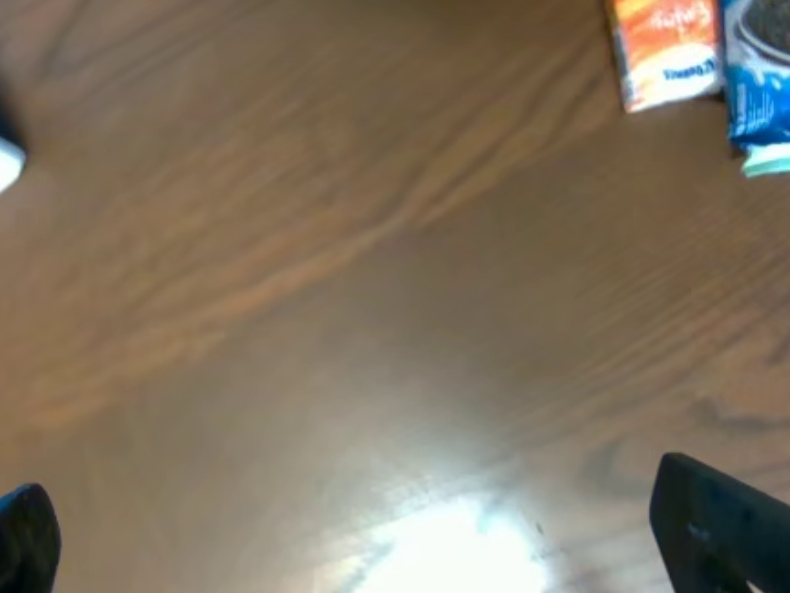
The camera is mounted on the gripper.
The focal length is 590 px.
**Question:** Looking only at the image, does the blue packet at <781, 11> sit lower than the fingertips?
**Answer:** No.

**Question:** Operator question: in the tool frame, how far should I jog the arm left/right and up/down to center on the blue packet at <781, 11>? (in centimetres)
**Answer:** It's 23.0 centimetres right and 8.3 centimetres up.

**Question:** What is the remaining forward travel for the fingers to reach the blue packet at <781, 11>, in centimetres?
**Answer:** 27.0 centimetres along the approach axis.

